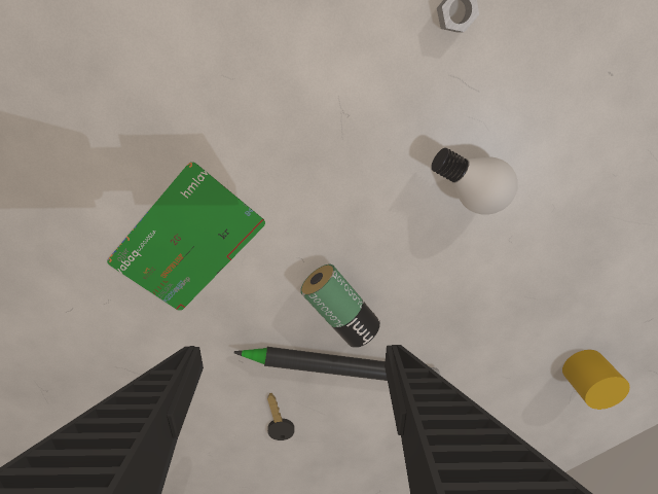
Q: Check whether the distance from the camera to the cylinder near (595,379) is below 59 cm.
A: Yes
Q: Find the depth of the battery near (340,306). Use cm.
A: Its depth is about 23.4 cm.
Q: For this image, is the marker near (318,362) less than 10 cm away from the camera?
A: No
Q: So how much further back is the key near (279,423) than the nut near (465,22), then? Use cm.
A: 11.8 cm behind.
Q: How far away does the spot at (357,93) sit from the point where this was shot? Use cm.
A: Looks like 20.7 cm.
